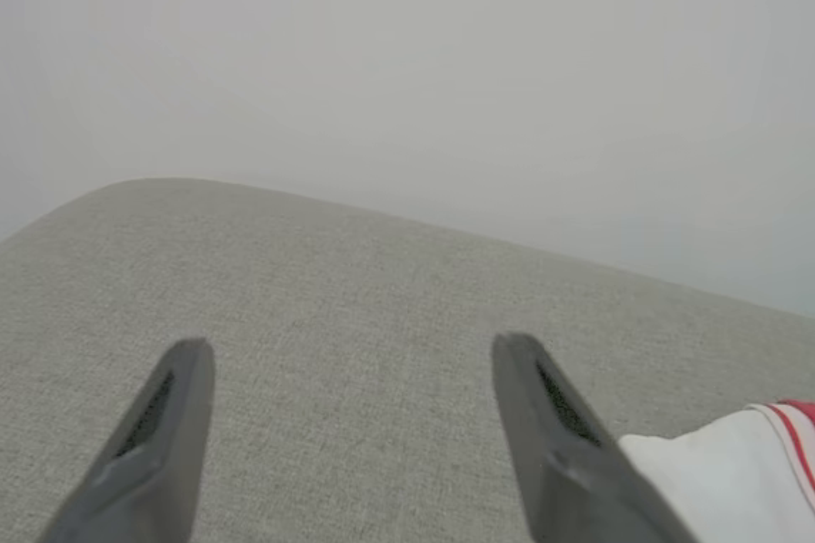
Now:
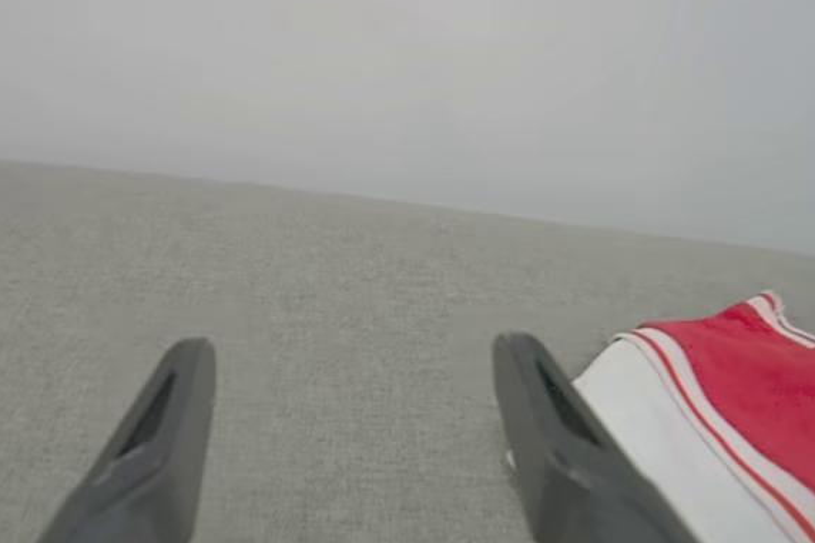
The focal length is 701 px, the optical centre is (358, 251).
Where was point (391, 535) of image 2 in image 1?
hidden
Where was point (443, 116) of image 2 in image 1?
[670, 186]
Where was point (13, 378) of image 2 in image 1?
[303, 349]
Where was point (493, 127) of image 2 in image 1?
[720, 202]
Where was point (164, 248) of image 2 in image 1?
[419, 268]
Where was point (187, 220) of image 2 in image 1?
[437, 247]
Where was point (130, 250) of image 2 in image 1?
[391, 265]
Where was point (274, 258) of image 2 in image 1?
[514, 289]
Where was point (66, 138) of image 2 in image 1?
[321, 172]
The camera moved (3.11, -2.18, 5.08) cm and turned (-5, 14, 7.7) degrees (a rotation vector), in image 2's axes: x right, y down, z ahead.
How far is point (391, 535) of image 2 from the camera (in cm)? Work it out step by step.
Match in image 1: hidden, so can't triangulate
Depth by eye ≈ 22.1 cm
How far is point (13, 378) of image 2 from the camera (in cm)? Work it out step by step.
Match in image 1: (303, 349)
Lens distortion: small
Without the rotation = (303, 349) rotated by (5, -14, -7.7) degrees = (136, 309)
Parallax in x = 136 − 13 = 123 px
Pixels from centre = 136 − 358 = -222 px
Depth = (focal length × move right − pixels from centre × move ahead) / parallax = (701 × 3.11 − (-222) × 5.08) / 123 = (2180.11 − (-1127.76)) / 123 = 3307.87 / 123 = 26.9 cm
